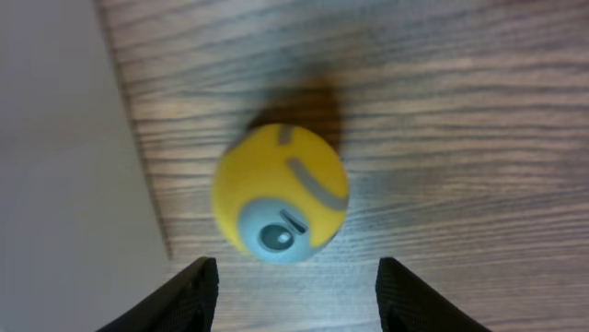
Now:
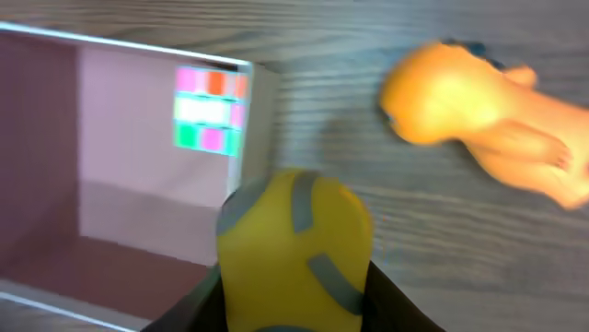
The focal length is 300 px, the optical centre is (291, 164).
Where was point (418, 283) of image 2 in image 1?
[419, 218]
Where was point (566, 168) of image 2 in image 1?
out of view
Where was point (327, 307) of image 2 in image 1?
moved
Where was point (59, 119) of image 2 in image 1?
out of view
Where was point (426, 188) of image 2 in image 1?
[409, 52]
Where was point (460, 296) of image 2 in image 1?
[489, 223]
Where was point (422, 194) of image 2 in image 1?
[404, 64]
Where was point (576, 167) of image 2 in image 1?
out of view
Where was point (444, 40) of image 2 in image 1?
out of view
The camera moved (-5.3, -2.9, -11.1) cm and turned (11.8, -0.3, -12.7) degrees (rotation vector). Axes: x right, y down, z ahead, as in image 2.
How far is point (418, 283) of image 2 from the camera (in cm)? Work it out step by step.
In image 1: (419, 218)
Lens distortion: small
Corrected for the turn = (419, 218) rotated by (-11.8, 0.3, 12.7) degrees = (407, 315)
Shift in y = 315 − 283 = 32 px
Pixels from centre = 315 − 164 = 151 px
Depth = (focal length × move down − pixels from centre × move ahead) ÷ shift = (300 × (-2.9) − 151 × (-11.1)) ÷ 32 = (-870 − (-1676.1)) ÷ 32 = 806.1 ÷ 32 = 25.2 cm
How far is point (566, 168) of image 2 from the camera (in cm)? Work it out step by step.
In image 1: out of view, so can't triangulate
Depth by eye ≈ 17.1 cm
